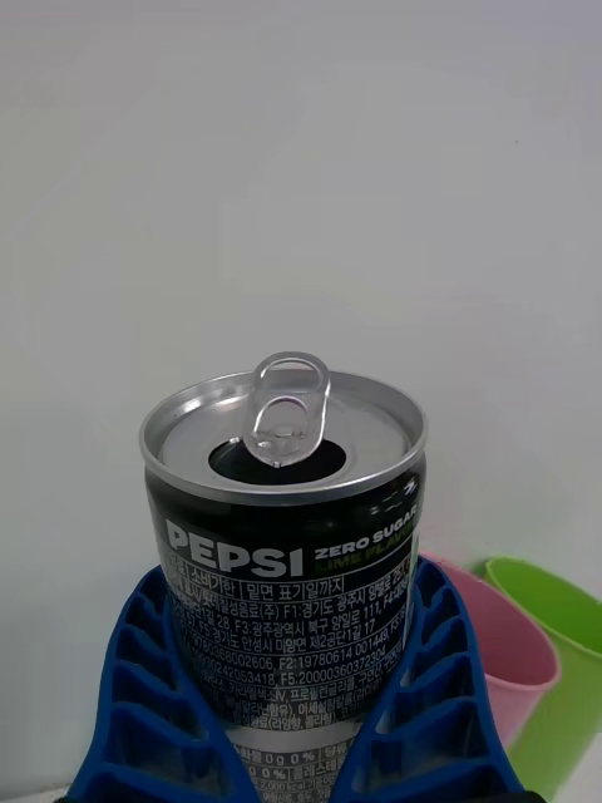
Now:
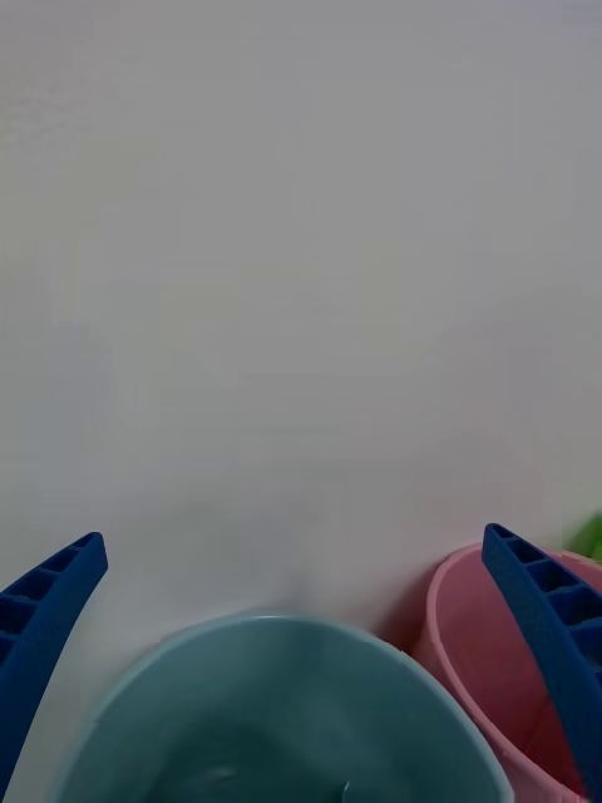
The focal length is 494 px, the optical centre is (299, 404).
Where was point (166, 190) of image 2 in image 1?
[305, 317]
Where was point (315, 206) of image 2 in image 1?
[361, 336]
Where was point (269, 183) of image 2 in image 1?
[344, 322]
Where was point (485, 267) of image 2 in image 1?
[433, 381]
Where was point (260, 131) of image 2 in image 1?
[346, 301]
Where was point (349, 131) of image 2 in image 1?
[381, 308]
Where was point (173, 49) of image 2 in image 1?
[324, 268]
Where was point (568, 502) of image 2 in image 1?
[468, 544]
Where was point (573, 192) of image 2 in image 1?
[480, 354]
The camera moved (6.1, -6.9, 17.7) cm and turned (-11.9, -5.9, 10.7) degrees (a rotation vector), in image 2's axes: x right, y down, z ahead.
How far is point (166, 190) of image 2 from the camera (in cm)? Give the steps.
In image 1: (305, 317)
Lens distortion: small
Corrected for the turn = (305, 317) rotated by (11.9, 5.9, -10.7) degrees = (331, 201)
Parallax in x = 331 - 166 = 165 px
Pixels from centre = 331 - 299 = 32 px
Depth = (focal length · move right - pixels from centre · move ahead) / parallax = (494 · 6.1 - 32 · 17.7) / 165 = (3013.4 - 566.4) / 165 = 2447 / 165 = 14.8 cm
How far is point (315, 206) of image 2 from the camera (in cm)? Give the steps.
In image 1: (361, 336)
Lens distortion: small
Corrected for the turn = (361, 336) rotated by (11.9, 5.9, -10.7) degrees = (393, 209)
Parallax in x = 393 - 315 = 78 px
Pixels from centre = 393 - 299 = 94 px
Depth = (focal length · move right - pixels from centre · move ahead) / parallax = (494 · 6.1 - 94 · 17.7) / 78 = (3013.4 - 1663.8) / 78 = 1349.6 / 78 = 17.3 cm
